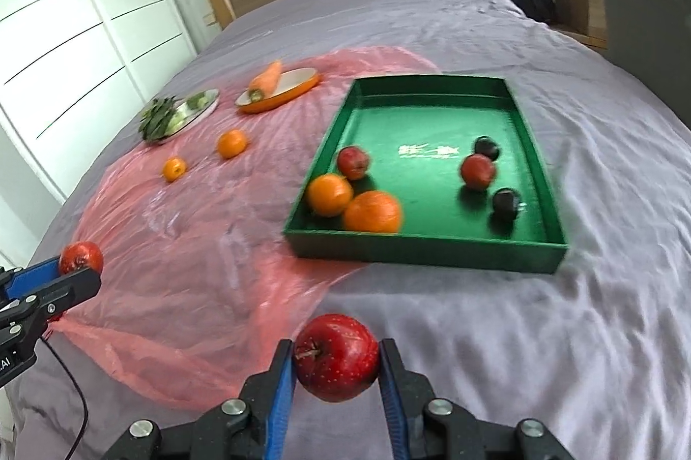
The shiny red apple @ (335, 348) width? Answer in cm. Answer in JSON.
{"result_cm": 2.9}
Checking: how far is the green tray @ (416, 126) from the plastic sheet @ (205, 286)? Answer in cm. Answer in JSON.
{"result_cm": 29.5}
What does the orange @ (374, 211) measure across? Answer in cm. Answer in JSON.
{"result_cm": 4.4}
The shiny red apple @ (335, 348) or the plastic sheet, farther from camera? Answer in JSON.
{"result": "plastic sheet"}
